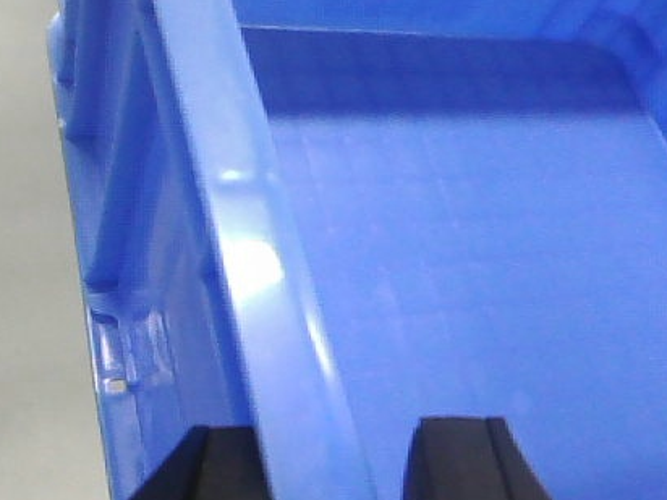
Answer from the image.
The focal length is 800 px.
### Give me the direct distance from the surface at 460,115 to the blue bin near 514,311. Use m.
0.095 meters.

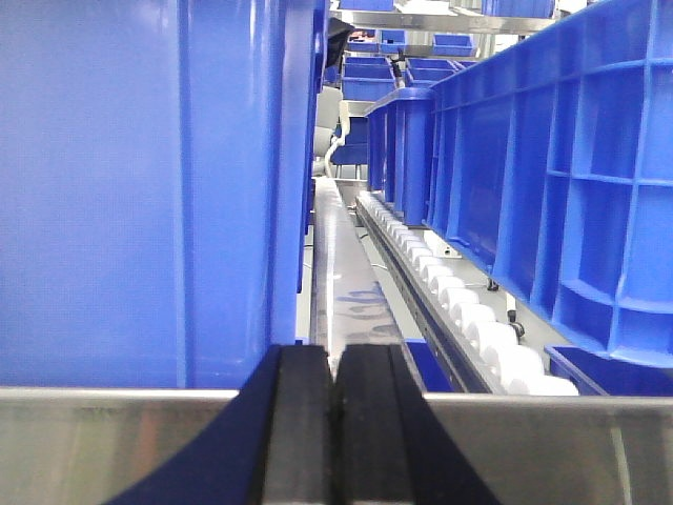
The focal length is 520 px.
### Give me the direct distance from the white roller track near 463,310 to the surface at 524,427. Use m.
0.173 meters.

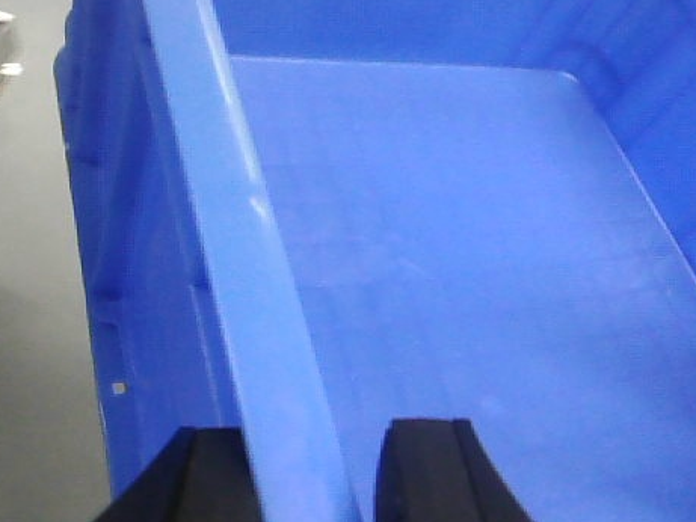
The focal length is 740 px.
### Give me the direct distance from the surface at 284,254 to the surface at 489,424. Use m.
0.254 meters.

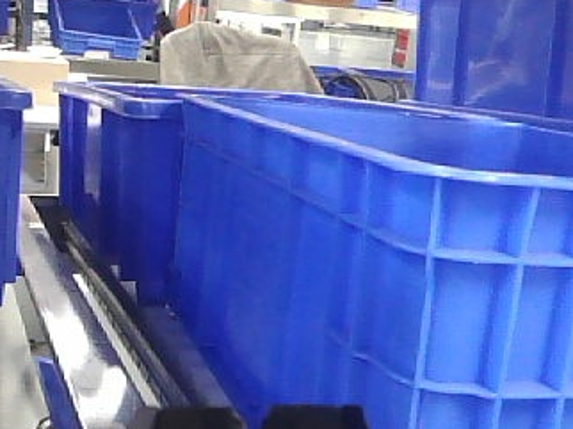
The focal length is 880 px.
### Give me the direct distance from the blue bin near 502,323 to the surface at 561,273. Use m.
0.027 meters.

